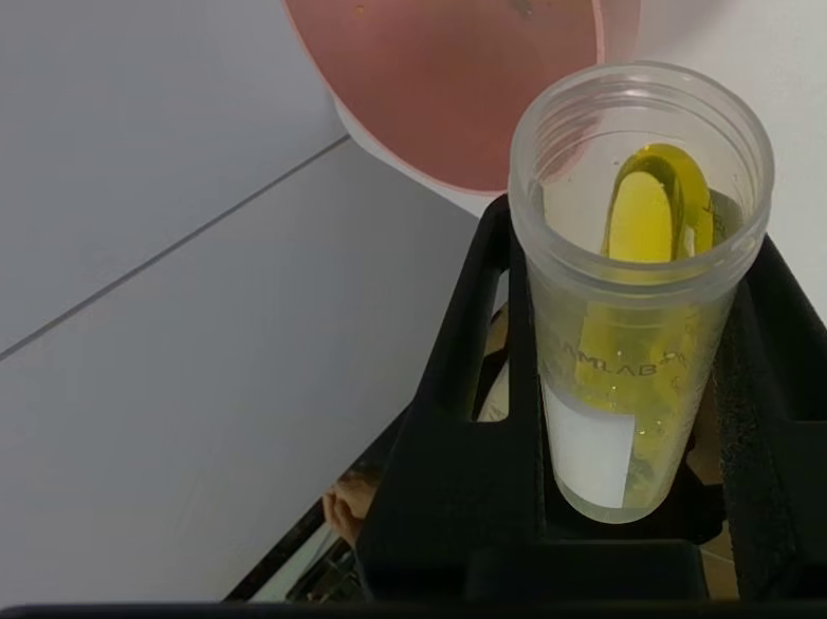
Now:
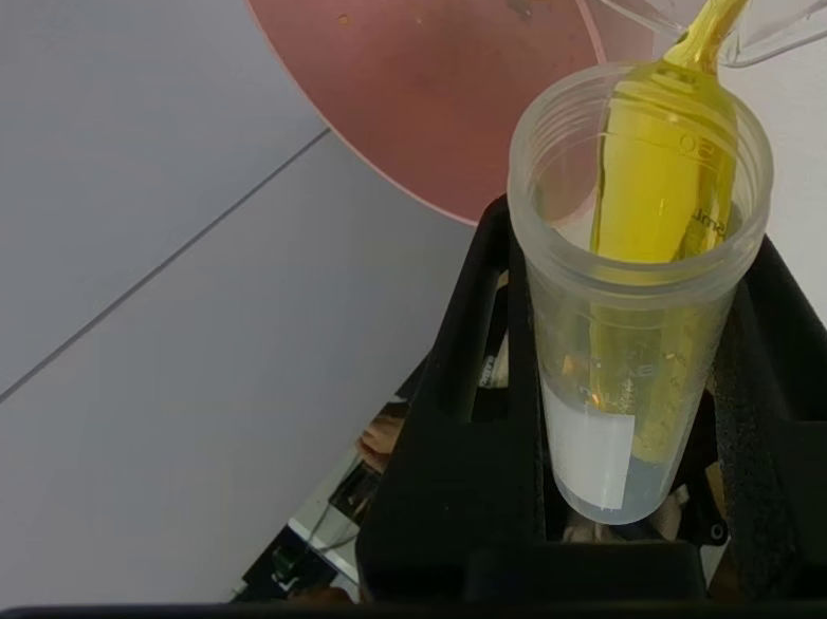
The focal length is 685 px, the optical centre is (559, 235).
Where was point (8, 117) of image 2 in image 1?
[41, 79]
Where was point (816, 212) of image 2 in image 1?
[790, 199]
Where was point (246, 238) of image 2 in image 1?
[242, 243]
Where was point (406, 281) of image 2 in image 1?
[391, 320]
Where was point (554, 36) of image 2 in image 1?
[551, 31]
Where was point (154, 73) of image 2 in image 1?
[178, 61]
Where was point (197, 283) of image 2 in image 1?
[190, 282]
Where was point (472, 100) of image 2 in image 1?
[473, 90]
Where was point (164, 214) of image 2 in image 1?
[168, 204]
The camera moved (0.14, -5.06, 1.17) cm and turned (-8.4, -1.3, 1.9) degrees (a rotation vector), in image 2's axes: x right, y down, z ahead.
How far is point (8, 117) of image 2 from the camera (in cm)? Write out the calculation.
In image 1: (41, 79)
Lens distortion: small
Corrected for the turn = (41, 79) rotated by (8.4, 1.3, -1.9) degrees = (37, -9)
Parallax in y = -9 - 117 = -126 px
Pixels from centre = -9 - 235 = -244 px
Depth = (focal length * move down - pixels from centre * move ahead) / parallax = (685 * (-5.06) - (-244) * 1.17) / (-126) = (-3466.1 - (-285.48)) / (-126) = -3180.62 / (-126) = 25.2 cm
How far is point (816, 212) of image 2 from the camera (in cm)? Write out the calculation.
In image 1: (790, 199)
Lens distortion: small
Corrected for the turn = (790, 199) rotated by (8.4, 1.3, -1.9) degrees = (809, 88)
Parallax in y = 88 - 212 = -124 px
Pixels from centre = 88 - 235 = -147 px
Depth = (focal length * move down - pixels from centre * move ahead) / parallax = (685 * (-5.06) - (-147) * 1.17) / (-124) = (-3466.1 - (-171.99)) / (-124) = -3294.11 / (-124) = 26.6 cm
